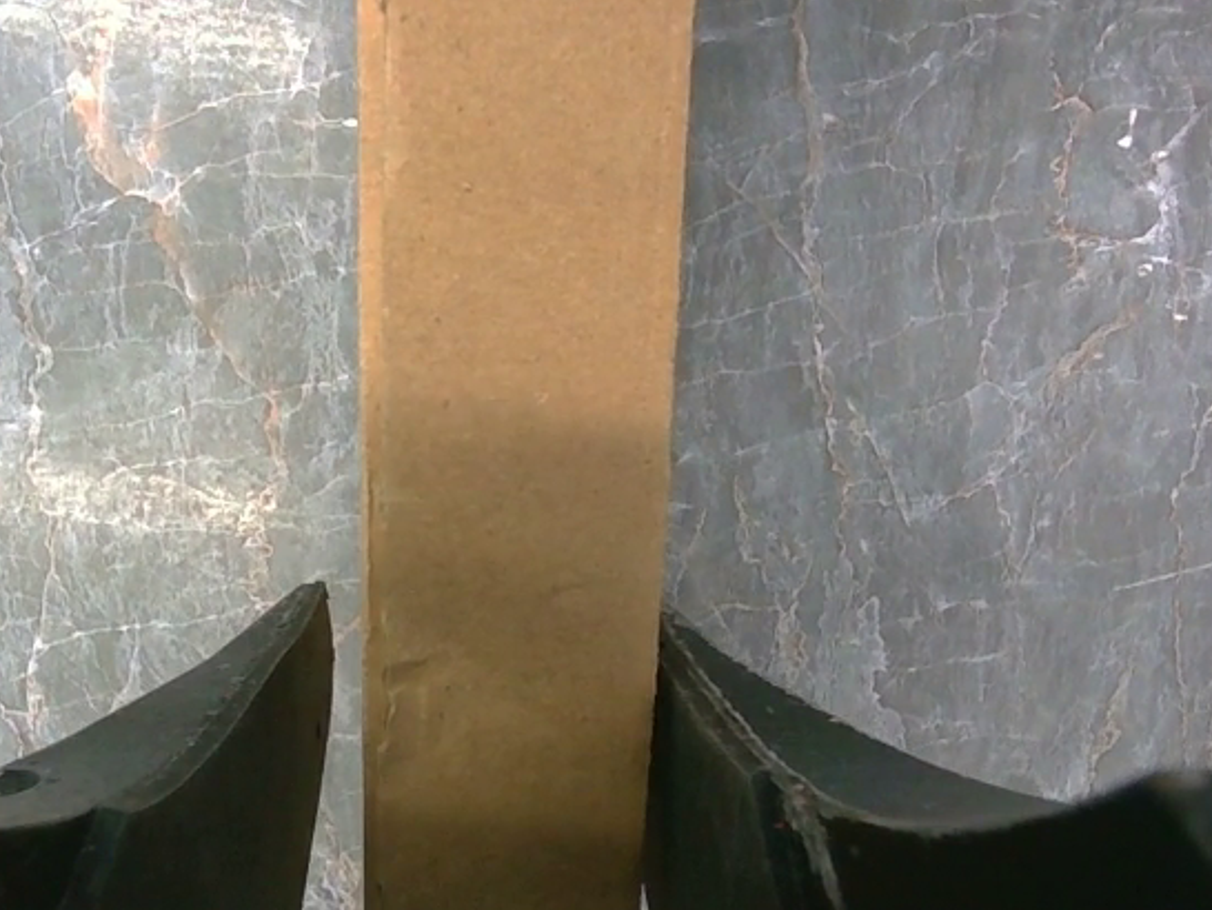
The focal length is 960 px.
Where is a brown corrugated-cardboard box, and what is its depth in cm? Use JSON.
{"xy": [522, 69], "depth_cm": 8.7}
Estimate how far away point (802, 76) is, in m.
0.221
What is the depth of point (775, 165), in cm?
22.4
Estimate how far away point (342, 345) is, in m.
0.223
